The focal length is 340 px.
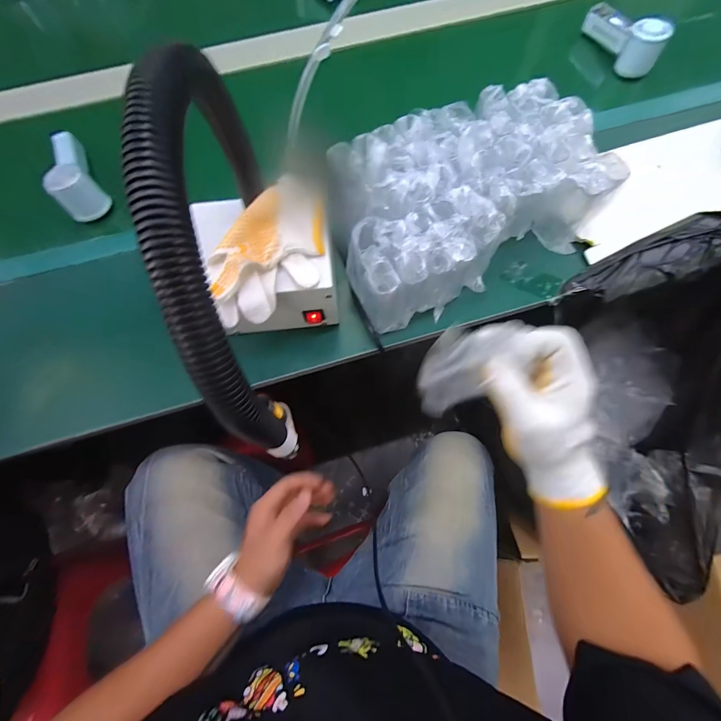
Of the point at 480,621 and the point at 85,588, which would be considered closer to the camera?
the point at 480,621

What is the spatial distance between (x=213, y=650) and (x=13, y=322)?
0.618m

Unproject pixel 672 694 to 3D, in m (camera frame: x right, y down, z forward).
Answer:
(0.230, 0.247, 0.254)

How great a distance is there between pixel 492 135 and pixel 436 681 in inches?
22.12

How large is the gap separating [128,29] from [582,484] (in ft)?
4.794

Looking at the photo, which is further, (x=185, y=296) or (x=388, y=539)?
(x=388, y=539)

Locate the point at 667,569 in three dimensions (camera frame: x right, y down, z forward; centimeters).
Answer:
(56.1, 38.2, 62.7)

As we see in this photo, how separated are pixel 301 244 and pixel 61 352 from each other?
0.646 metres

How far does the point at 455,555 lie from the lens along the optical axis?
1.636ft

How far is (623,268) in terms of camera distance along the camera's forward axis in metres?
0.478

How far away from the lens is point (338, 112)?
1.001 meters

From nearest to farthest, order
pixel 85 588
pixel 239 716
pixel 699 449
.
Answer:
pixel 239 716 → pixel 699 449 → pixel 85 588

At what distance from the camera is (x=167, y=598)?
439 mm

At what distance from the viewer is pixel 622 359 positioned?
0.690 m

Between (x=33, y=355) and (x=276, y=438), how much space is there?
2.175 feet

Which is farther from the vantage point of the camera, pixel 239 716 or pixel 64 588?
pixel 64 588

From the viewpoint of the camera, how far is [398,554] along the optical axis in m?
0.515

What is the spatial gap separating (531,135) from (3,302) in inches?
32.89

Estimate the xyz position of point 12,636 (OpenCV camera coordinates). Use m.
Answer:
(-0.530, 0.421, 0.523)

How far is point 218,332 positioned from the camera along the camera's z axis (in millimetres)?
192

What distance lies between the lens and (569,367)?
0.282 meters

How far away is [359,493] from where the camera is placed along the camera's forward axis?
1.078 m

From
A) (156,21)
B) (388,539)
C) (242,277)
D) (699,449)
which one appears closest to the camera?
(242,277)
